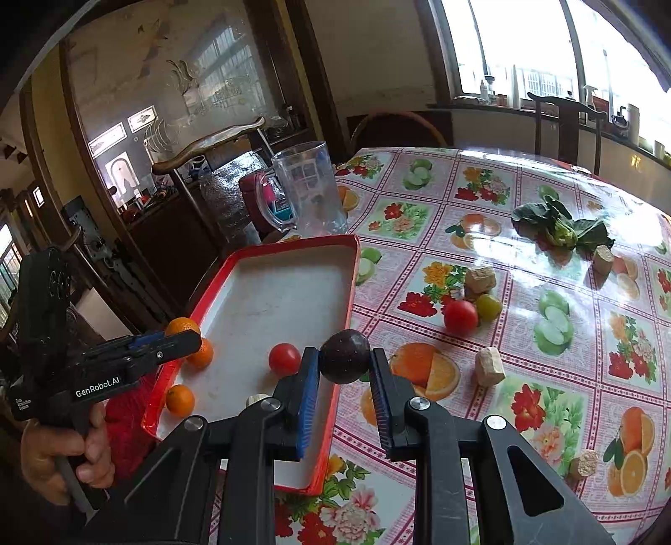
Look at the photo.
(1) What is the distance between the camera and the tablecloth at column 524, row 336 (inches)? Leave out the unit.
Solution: 7.9
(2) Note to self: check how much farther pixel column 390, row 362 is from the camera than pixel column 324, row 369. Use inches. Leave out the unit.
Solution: 4.2
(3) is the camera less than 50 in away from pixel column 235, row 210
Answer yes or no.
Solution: Yes.
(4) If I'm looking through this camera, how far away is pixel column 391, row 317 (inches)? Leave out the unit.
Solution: 10.3
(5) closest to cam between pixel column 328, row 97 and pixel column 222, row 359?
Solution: pixel column 222, row 359
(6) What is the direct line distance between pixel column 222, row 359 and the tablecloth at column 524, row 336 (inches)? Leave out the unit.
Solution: 12.7
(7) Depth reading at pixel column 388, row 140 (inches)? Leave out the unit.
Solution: 61.7
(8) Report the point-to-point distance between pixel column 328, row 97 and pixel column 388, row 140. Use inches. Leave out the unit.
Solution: 20.4
